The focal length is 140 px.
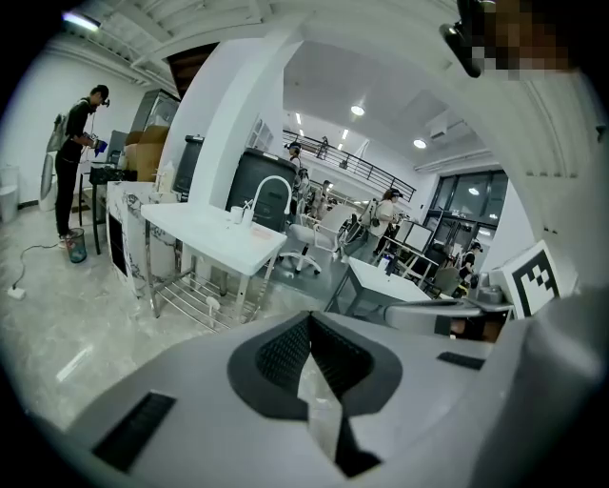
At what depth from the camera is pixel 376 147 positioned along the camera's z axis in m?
5.397

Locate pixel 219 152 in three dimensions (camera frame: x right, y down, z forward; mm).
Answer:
(-609, -627, 818)

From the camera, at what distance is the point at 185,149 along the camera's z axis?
1085 millimetres

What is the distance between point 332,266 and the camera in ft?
7.125

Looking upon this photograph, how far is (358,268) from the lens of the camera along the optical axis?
3.173ft

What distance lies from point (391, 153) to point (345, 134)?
2264 millimetres

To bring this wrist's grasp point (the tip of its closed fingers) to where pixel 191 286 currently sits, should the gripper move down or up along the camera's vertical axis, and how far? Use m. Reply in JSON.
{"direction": "down", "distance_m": 0.294}

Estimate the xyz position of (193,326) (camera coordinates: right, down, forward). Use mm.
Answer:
(-706, 531, 684)

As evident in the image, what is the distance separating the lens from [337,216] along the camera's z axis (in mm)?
1630

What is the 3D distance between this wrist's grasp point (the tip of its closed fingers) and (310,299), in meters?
1.266

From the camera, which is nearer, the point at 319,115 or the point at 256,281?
the point at 256,281

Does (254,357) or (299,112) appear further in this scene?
(299,112)

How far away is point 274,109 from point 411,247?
12.438 ft

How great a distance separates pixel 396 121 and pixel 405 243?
16.020 feet

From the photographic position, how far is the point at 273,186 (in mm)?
1207

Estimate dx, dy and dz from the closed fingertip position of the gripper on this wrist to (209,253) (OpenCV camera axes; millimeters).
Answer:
(-366, -11, 363)

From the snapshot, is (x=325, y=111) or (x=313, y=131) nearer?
(x=325, y=111)

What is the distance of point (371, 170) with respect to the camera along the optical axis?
18.699ft

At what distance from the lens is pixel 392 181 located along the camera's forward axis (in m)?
5.729

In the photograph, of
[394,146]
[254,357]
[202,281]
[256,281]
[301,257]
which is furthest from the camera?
[394,146]

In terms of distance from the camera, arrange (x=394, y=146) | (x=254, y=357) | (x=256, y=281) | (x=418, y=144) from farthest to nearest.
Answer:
1. (x=394, y=146)
2. (x=418, y=144)
3. (x=256, y=281)
4. (x=254, y=357)

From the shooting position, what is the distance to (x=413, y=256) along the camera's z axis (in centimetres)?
216.8

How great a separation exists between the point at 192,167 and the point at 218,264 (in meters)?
1.277

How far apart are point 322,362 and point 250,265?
43.2cm

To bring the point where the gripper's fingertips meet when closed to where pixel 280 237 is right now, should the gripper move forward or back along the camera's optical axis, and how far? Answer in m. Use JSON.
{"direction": "forward", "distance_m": 0.769}

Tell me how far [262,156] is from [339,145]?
19.764ft

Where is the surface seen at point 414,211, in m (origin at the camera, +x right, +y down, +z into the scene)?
(5.074, -1.438, 5.771)
